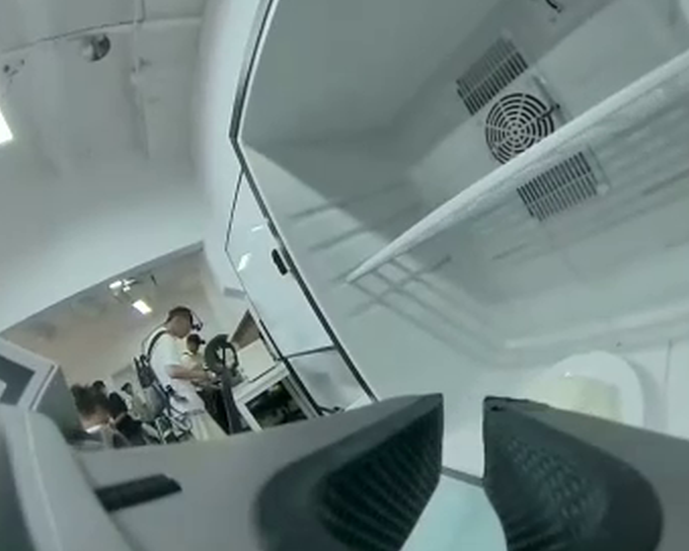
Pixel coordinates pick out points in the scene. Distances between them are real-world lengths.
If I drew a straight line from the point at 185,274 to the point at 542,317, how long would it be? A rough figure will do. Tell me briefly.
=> 420cm
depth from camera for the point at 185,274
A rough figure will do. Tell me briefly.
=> 389cm.
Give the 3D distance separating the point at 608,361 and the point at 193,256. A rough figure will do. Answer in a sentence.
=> I get 379cm.
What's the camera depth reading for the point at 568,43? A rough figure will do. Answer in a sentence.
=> That's 16cm.
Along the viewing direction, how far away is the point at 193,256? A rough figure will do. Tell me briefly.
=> Estimated at 347cm.
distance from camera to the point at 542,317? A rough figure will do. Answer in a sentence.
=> The point at 542,317 sits about 30cm away.
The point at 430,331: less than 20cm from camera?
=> no
